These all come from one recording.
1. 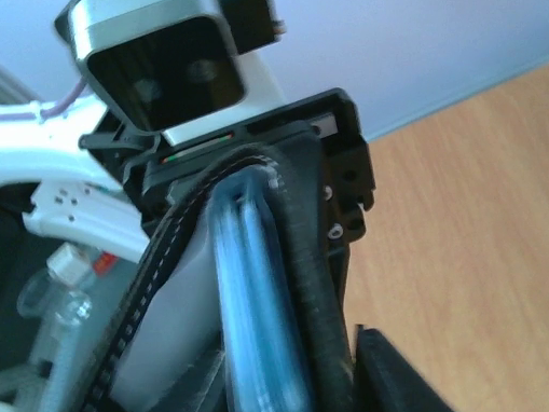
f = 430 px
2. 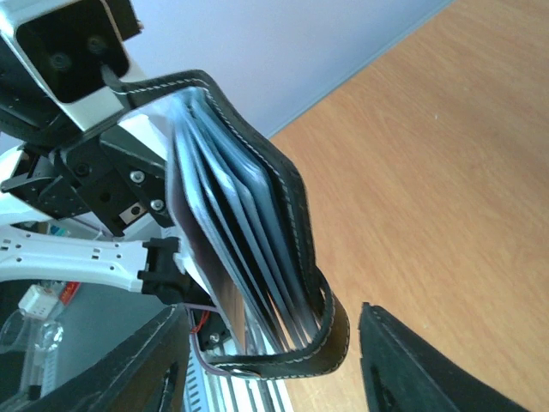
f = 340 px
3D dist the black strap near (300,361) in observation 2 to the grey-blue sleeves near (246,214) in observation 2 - 5.1cm
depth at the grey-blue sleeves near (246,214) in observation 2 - 9.8cm
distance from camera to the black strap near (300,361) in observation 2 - 10.7cm
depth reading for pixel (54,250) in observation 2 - 43.9cm
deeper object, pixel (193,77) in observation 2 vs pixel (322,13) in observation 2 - pixel (322,13) in observation 2
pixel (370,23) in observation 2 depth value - 67.5cm
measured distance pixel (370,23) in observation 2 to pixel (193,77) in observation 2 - 68.3cm
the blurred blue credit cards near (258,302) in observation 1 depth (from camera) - 7.7cm
